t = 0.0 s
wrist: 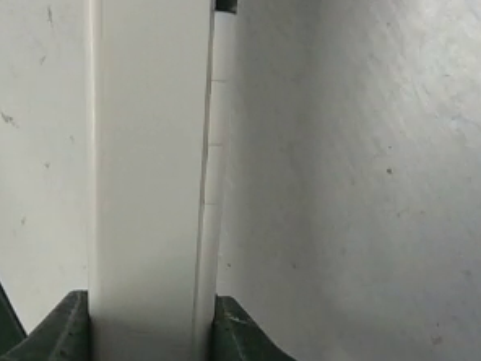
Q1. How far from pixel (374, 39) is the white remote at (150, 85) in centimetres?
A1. 4.8 cm

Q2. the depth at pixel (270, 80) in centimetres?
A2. Close to 14.7 cm.

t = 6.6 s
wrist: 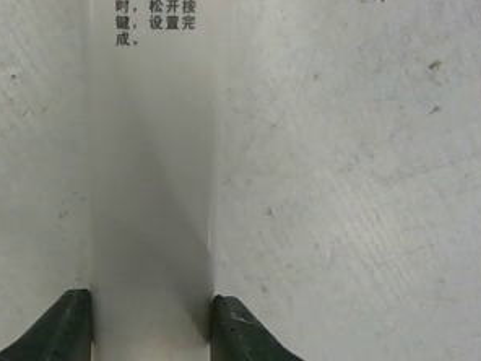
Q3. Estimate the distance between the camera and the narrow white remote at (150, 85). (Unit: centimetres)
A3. It's 12.7 cm away.

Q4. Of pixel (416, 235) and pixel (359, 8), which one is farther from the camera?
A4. Looks like pixel (416, 235).

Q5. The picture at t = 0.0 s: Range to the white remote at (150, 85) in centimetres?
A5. Depth: 10.6 cm.

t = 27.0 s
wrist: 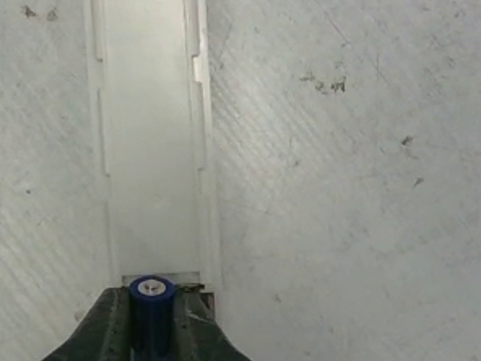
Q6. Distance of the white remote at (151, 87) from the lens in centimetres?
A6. Depth: 15.8 cm.

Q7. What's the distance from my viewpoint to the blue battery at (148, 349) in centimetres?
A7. Maybe 13.5 cm.

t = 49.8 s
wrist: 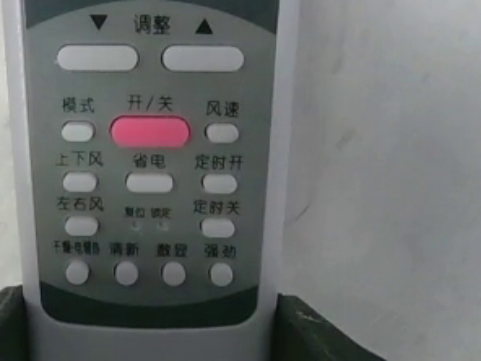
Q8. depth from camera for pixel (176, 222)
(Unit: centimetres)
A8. The depth is 12.3 cm.

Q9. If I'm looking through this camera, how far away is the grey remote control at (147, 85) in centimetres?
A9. The depth is 11.6 cm.

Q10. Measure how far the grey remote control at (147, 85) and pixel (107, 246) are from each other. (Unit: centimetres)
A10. About 3.2 cm, straight-line.

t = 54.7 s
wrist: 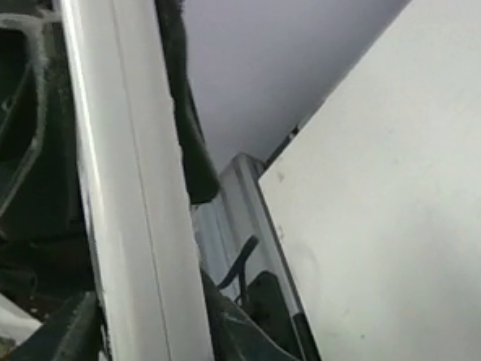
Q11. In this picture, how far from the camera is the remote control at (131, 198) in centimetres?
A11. Its depth is about 10.4 cm.

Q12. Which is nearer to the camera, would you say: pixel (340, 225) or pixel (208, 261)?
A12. It looks like pixel (340, 225) is nearer.

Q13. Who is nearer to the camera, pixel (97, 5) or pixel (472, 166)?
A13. That would be pixel (97, 5).

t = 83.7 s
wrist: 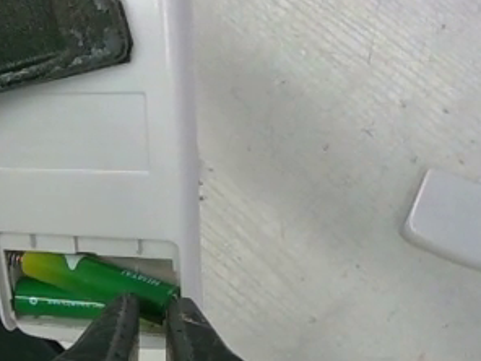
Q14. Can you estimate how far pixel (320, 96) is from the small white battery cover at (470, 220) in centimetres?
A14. Approximately 8.7 cm.

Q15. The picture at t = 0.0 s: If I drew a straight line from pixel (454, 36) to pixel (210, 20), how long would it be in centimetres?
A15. It comes to 4.5 cm.

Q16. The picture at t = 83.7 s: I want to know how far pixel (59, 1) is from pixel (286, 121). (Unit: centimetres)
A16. My estimate is 19.5 cm.

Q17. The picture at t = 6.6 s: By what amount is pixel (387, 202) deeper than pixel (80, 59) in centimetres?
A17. Roughly 2.9 cm.

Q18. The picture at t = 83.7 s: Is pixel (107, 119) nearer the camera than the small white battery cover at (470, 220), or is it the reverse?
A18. I'd say pixel (107, 119).

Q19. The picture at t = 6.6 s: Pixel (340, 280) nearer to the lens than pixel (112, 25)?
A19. No.

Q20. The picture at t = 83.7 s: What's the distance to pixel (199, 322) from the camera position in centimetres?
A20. It's 12.0 cm away.

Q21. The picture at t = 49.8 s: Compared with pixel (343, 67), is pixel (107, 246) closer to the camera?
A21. Yes.

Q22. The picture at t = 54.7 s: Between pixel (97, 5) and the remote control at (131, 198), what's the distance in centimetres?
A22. Just about 3.5 cm.

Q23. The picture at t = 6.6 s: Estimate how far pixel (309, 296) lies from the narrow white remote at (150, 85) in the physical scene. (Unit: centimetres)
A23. Best guess: 8.5 cm.

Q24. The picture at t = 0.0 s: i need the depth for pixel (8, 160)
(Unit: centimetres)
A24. Approximately 22.9 cm.

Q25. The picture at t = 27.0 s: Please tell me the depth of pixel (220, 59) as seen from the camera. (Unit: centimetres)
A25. It's about 17.4 cm away.

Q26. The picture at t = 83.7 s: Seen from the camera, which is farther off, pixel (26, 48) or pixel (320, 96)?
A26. Pixel (320, 96) is the farther one.

